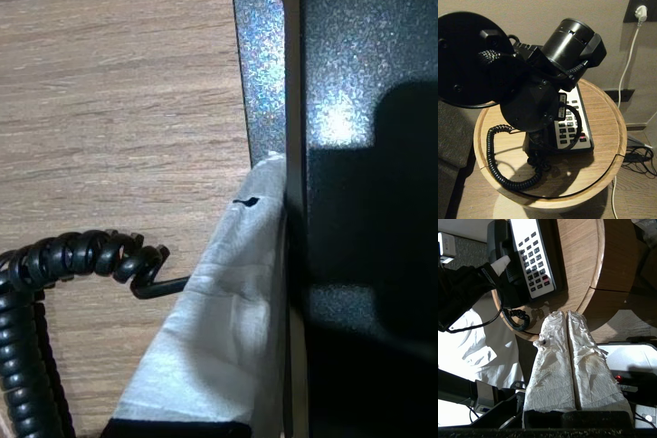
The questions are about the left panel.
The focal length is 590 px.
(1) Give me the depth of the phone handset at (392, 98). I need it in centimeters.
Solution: around 10.5 cm
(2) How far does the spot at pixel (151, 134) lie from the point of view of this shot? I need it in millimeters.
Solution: around 211 mm
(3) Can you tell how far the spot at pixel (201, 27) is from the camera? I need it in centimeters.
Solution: around 20.4 cm
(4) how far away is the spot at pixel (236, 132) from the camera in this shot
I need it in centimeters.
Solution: around 20.2 cm
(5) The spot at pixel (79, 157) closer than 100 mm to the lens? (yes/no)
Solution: no
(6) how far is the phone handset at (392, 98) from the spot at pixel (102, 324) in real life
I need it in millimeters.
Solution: around 148 mm
